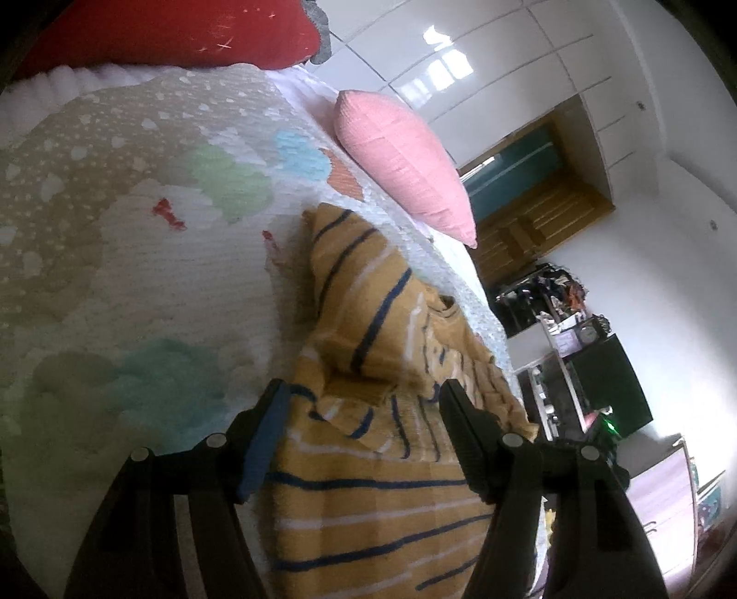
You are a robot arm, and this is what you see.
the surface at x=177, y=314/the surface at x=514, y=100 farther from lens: surface at x=514, y=100
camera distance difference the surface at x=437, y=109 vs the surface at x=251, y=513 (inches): 58.3
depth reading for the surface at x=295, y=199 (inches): 9.7
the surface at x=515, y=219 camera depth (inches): 105.6
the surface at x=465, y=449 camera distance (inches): 3.2
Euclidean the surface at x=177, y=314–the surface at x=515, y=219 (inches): 128.0
